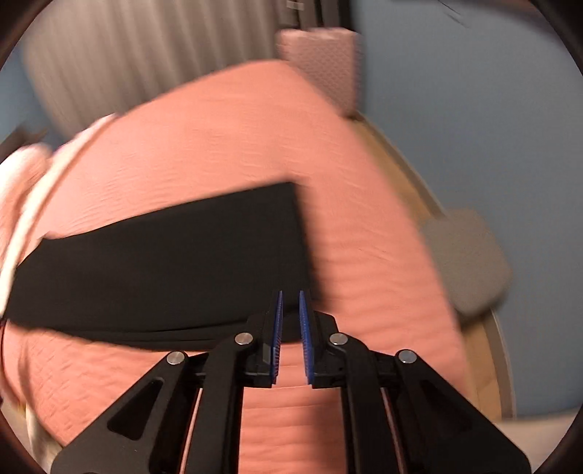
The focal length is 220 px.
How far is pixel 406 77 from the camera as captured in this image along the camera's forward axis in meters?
0.706

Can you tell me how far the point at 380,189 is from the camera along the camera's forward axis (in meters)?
0.254

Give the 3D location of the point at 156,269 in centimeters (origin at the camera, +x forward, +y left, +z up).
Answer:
(22.0, 15.2, -3.6)

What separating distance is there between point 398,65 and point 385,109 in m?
0.306

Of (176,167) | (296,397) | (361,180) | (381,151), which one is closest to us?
(296,397)

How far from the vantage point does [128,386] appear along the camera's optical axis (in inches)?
5.85

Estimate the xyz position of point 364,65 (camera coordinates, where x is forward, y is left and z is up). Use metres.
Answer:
(0.973, -0.431, 1.005)

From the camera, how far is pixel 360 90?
112.9 centimetres

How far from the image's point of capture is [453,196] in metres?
0.703

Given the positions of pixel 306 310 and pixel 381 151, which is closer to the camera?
pixel 306 310

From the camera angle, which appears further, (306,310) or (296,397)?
(296,397)

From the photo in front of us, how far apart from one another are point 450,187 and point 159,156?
95.7 centimetres

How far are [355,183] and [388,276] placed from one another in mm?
126

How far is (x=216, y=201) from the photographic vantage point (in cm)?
27.1

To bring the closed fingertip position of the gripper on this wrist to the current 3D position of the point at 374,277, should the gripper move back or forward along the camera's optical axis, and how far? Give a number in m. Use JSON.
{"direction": "forward", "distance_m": 0.064}

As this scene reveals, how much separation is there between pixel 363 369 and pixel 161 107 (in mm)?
966

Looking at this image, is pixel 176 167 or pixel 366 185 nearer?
pixel 366 185

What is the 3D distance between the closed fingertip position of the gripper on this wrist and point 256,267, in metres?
0.087

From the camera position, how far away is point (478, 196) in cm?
55.7

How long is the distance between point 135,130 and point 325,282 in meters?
0.789

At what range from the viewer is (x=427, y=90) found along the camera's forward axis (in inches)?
24.35

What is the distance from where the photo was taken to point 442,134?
25.59 inches

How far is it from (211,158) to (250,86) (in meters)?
0.393

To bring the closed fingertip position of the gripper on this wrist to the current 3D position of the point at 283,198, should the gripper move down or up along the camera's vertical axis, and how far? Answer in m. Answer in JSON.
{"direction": "up", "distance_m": 0.081}

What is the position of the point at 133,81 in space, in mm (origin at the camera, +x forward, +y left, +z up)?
(1047, 1174, 1157)

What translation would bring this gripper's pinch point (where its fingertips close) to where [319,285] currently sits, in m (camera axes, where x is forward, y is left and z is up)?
(0.067, -0.024, -0.006)

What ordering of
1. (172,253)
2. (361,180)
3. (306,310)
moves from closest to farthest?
(306,310), (172,253), (361,180)
